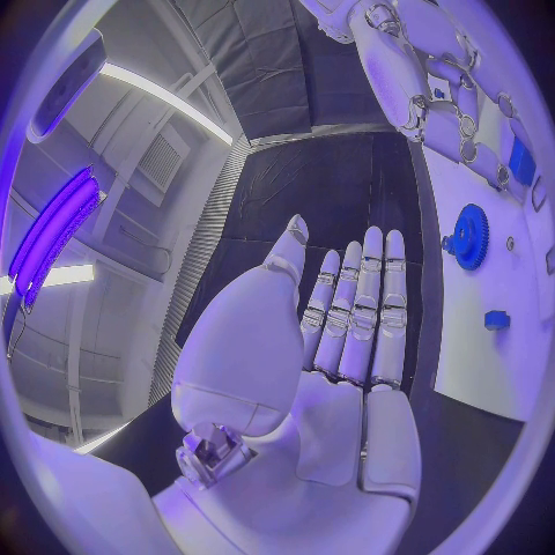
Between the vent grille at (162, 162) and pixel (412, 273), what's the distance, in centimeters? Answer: Approximately 240.8cm.
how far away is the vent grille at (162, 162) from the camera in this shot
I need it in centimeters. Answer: Approximately 138.5cm.
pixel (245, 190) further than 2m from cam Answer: No.
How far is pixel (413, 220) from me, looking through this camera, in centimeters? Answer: Approximately 54.0cm.
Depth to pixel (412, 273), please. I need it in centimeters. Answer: Approximately 50.5cm.
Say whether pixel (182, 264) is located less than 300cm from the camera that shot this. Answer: Yes.
